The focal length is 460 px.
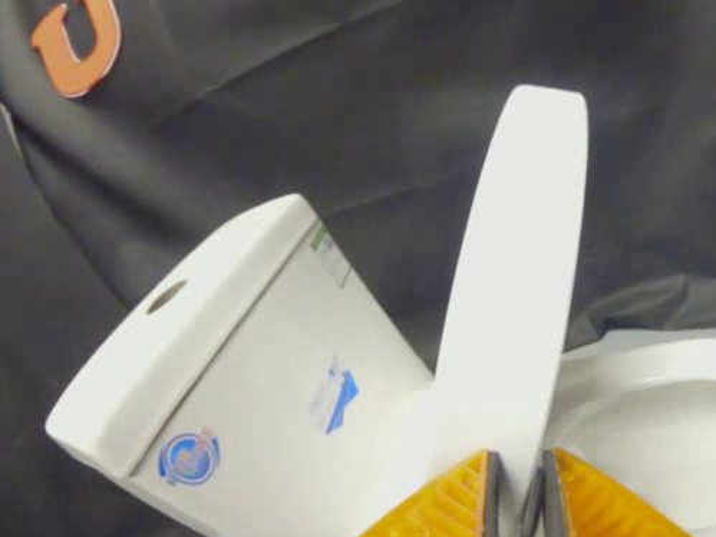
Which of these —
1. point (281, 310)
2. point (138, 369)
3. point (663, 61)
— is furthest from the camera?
point (663, 61)

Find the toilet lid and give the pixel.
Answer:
[517, 280]

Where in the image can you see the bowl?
(692, 451)

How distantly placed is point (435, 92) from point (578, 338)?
2.651 ft

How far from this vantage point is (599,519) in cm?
8.3

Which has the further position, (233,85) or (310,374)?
(233,85)

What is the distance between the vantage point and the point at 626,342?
3.344 feet

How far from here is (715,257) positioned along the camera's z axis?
2.663 ft

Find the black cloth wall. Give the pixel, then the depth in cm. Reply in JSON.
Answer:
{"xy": [706, 76], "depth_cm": 61.0}

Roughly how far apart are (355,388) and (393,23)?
0.71 meters

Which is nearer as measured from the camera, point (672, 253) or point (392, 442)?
point (392, 442)

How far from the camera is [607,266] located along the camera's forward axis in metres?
0.97

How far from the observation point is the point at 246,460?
33.5cm

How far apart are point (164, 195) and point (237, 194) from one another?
7.86 inches

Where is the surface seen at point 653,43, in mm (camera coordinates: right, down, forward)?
(504, -498, 633)

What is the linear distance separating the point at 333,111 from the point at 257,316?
0.62m

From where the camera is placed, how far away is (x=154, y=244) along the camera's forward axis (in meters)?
1.10

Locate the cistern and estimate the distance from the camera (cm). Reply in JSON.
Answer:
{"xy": [233, 381], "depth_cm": 35.5}

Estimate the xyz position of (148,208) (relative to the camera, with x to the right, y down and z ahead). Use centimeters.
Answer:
(-53.7, -16.0, 105.2)

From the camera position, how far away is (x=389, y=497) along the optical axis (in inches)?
16.98

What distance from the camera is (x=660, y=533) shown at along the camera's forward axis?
2.70 inches
